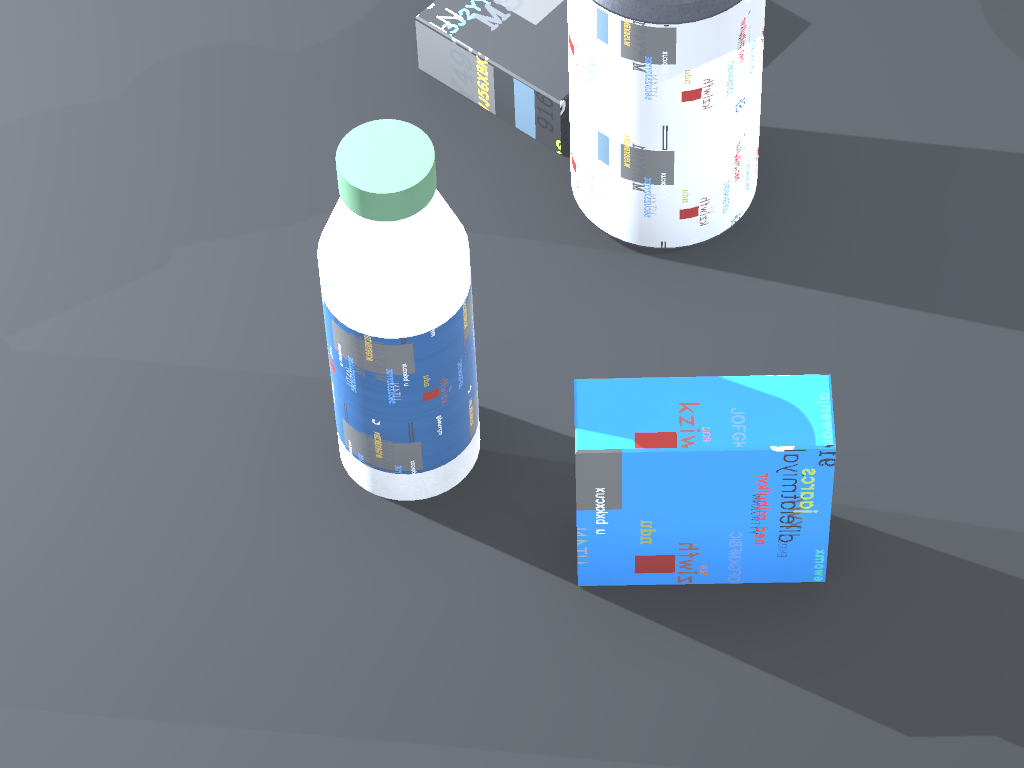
Q1. I want to know how far the bottle at (x=398, y=318) is from the box at (x=703, y=479). (in centimetres) Answer in JSON.
A1. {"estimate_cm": 10.7}

Q2. How broad is the box at (x=703, y=479) in centimetres? Answer in JSON.
A2. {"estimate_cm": 8.0}

Q3. need width of the bottle
(in centimetres) Answer in JSON.
A3. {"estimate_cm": 4.7}

